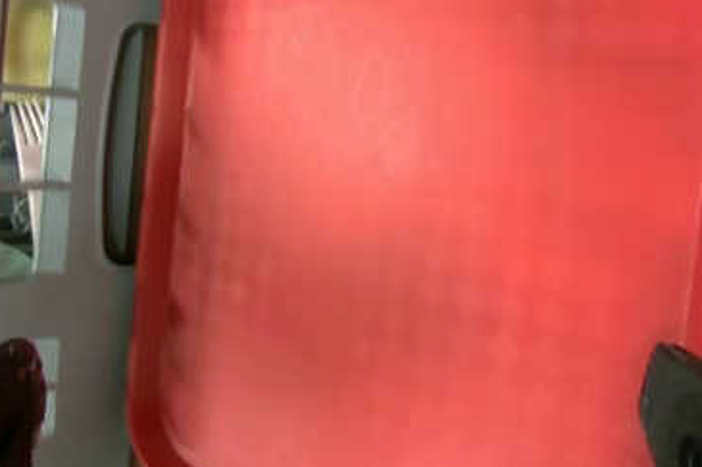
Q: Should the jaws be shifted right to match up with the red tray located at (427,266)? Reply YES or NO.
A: YES
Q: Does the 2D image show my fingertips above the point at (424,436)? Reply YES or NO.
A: YES
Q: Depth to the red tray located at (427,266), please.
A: 27.8 centimeters
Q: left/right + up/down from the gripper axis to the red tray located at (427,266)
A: right by 3.7 centimeters / down by 9.5 centimeters
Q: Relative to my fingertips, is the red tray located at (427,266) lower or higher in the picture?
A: higher
